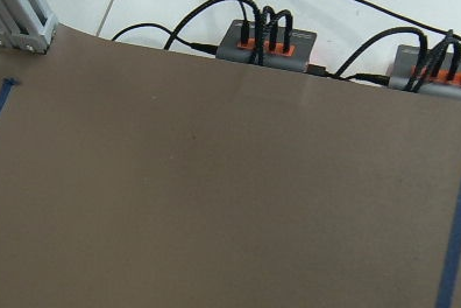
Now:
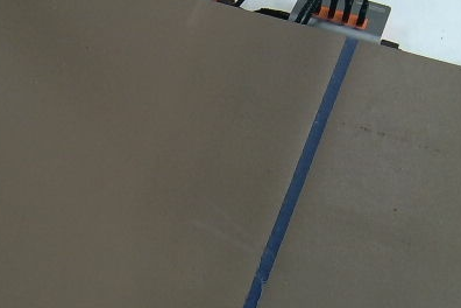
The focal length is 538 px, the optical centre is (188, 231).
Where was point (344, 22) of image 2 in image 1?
[449, 81]
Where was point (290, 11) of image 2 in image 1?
[388, 74]
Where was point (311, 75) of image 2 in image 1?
[444, 148]
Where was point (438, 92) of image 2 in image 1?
out of view
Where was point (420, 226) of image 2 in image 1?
out of view
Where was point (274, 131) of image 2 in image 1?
[413, 213]
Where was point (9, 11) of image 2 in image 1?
[106, 104]
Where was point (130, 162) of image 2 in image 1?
[260, 258]
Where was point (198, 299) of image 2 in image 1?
out of view
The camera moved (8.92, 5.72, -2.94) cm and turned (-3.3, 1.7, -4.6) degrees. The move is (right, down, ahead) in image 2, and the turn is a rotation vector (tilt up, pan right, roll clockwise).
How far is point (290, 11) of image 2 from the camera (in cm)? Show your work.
Match in image 1: (388, 74)
Lens distortion: small
With the camera's turn undone = (388, 74) rotated by (3.3, -1.7, 4.6) degrees = (387, 58)
Shift in x = 387 - 290 = 97 px
Pixels from centre = 387 - 188 = 199 px
Depth = (focal length · move right - pixels from centre · move ahead) / shift = (538 · 8.92 - 199 · (-2.94)) / 97 = (4798.96 - (-585.06)) / 97 = 5384.02 / 97 = 55.5 cm
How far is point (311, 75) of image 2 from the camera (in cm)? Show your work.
Match in image 1: (444, 148)
Lens distortion: small
With the camera's turn undone = (444, 148) rotated by (3.3, -1.7, 4.6) degrees = (434, 138)
Shift in x = 434 - 311 = 123 px
Pixels from centre = 434 - 188 = 246 px
Depth = (focal length · move right - pixels from centre · move ahead) / shift = (538 · 8.92 - 246 · (-2.94)) / 123 = (4798.96 - (-723.24)) / 123 = 5522.2 / 123 = 44.9 cm
